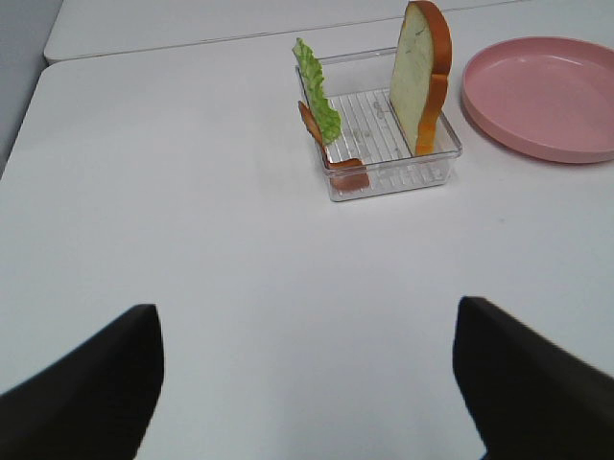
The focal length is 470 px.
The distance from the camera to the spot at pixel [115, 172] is 51.8 cm.
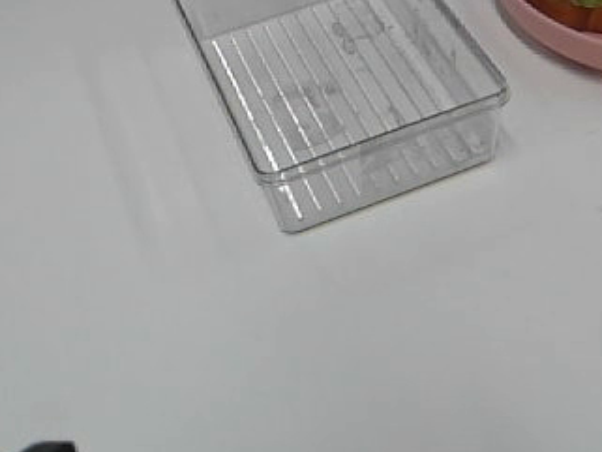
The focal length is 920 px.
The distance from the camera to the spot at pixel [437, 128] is 45.0 cm.
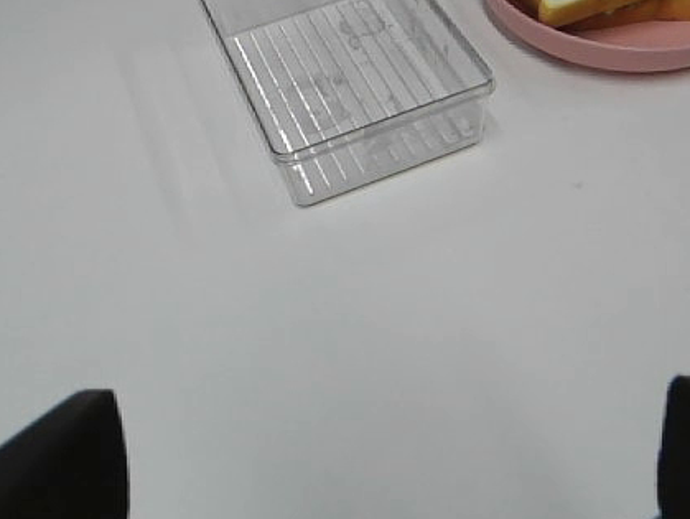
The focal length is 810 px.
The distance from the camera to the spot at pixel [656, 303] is 40.5 cm.
